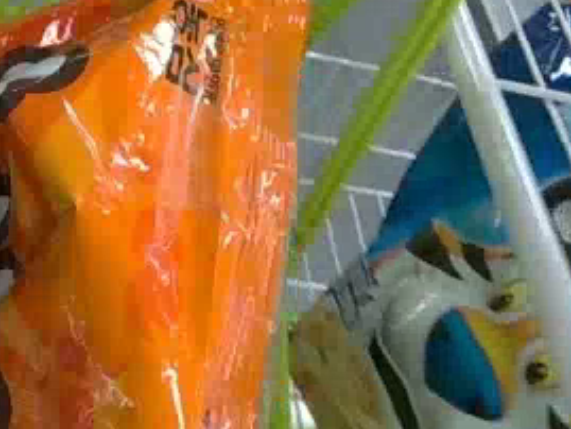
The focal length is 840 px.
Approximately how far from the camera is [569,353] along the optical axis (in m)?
0.222

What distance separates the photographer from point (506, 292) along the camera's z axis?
0.412 m

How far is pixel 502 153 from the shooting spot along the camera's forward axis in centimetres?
25.4

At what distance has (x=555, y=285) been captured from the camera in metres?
0.231

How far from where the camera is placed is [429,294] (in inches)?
17.18

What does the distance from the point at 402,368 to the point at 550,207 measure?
0.354 ft

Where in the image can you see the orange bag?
[117, 255]

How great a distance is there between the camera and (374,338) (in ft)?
1.488

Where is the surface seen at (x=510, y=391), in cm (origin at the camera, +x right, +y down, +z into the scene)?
(10.1, 8.1, 39.8)

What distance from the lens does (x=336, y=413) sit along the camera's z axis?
0.476 m

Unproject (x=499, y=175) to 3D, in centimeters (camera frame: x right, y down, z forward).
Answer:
(6.1, -1.1, 25.2)

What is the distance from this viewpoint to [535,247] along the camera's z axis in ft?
0.778
